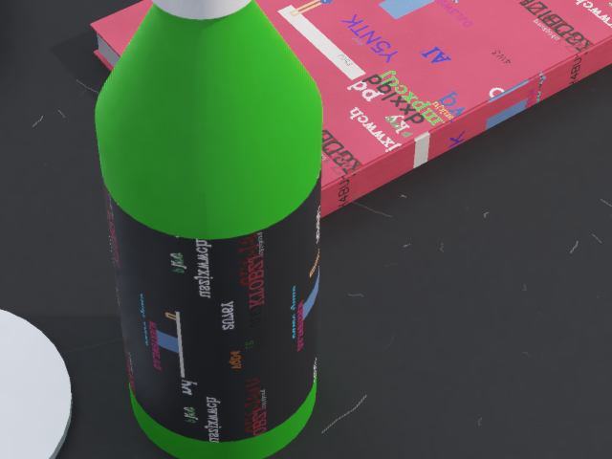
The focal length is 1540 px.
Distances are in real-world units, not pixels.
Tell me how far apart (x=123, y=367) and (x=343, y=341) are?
80 millimetres

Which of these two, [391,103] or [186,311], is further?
[391,103]

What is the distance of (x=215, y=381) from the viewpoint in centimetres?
48.9

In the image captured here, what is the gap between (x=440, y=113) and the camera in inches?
24.33

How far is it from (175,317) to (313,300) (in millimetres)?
49

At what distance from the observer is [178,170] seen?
422 mm

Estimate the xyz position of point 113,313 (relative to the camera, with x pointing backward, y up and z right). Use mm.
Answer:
(-570, -31, -71)

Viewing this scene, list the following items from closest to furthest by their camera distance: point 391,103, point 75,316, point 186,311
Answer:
point 186,311 → point 75,316 → point 391,103

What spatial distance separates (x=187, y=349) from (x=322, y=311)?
4.04 inches

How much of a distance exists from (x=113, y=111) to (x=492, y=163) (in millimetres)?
231

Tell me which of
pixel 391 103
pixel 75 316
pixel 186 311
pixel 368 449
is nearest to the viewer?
pixel 186 311

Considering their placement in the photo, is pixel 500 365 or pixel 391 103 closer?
pixel 500 365

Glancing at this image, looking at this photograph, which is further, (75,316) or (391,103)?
(391,103)

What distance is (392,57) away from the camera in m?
0.64

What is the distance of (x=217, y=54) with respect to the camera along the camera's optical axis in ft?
1.34

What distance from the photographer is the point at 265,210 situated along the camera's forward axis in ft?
1.43

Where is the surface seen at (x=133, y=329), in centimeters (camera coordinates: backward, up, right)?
(-49.0, -3.2, -5.5)

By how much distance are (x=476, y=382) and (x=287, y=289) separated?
0.364 feet

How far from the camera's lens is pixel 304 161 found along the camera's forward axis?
43.6cm

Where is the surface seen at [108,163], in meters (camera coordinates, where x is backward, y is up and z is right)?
(-0.438, 0.019, -0.056)

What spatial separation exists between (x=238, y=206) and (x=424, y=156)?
20.2 cm

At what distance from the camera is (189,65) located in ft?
1.35

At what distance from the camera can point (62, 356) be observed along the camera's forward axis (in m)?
0.56
